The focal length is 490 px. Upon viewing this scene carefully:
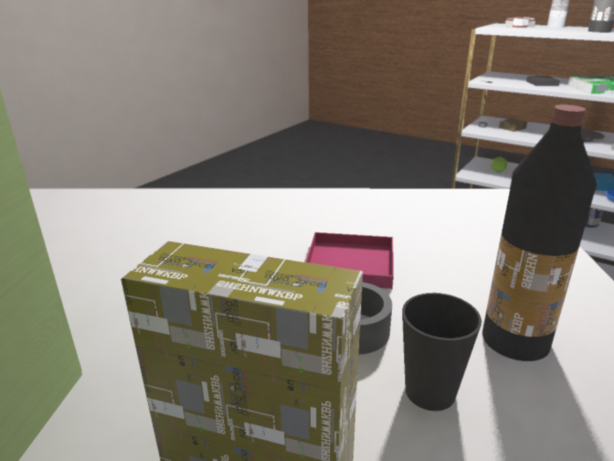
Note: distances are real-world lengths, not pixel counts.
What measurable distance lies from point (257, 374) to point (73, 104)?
266.6 cm

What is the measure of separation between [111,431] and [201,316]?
0.834 feet

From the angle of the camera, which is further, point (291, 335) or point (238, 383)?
point (238, 383)

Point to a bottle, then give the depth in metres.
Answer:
(540,240), 0.539 metres

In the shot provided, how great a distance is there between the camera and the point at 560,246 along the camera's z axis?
0.537 metres

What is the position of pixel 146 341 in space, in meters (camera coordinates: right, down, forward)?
(-0.131, 0.091, 0.403)

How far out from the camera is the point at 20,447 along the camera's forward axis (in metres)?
0.502

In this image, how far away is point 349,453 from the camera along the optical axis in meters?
0.452

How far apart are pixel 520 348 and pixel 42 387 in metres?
0.558

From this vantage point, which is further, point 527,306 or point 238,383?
point 527,306

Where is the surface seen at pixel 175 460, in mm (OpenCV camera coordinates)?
(-124, 218, 466)

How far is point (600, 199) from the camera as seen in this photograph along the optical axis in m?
1.857

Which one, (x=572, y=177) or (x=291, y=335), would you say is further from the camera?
(x=572, y=177)

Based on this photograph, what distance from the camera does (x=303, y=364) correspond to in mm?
360

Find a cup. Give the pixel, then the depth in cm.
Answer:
(435,355), 49.8 cm

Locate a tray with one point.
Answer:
(356, 255)

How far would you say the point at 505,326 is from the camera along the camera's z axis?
606 mm

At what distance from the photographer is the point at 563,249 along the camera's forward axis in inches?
21.23

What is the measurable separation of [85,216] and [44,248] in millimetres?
521

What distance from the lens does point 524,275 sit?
0.565 m
